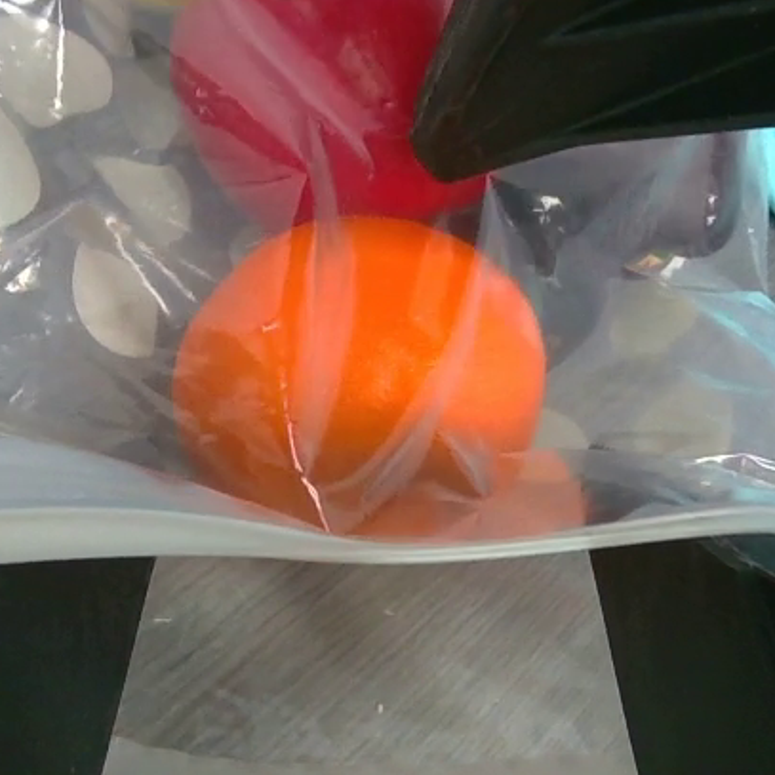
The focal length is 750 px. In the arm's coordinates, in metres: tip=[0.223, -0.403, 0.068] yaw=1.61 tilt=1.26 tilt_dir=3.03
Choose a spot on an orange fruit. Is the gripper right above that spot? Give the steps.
Orange fruit: pixel (364, 362)
Going straight down, the gripper lands at: (372, 459)
Gap right in the image ≈ -0.010 m
Gap up in the image ≈ 0.012 m
Image right, in the arm's axes = (cos(yaw), sin(yaw)) = (cos(1.61), sin(1.61)) = (-0.039, 0.999)
Image up, in the arm's axes = (-sin(yaw), cos(yaw)) = (-0.999, -0.039)
Move = gap right × image right + gap up × image up = -0.010 × (-0.039, 0.999) + 0.012 × (-0.999, -0.039) = (-0.012, -0.010) m
Goal = tip + move = (0.223, -0.403) + (-0.012, -0.010) = (0.211, -0.413) m
Length of the move = √((-0.012)² + (-0.010)²) = 0.016 m
Lined up (within 0.02 m)? 0.016 < 0.02, so yes
